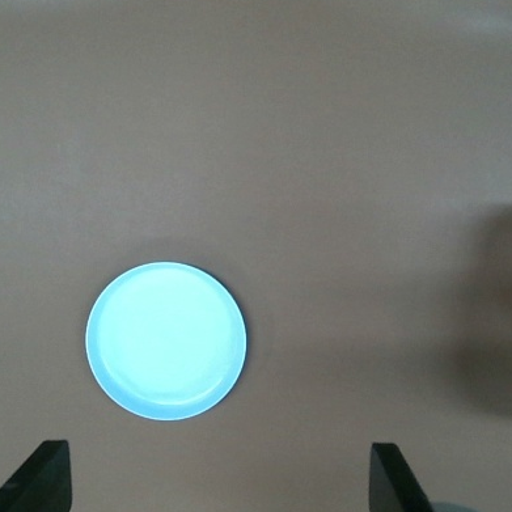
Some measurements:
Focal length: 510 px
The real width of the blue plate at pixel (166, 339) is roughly 187 millimeters.
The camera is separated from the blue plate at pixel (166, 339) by 601 millimeters.
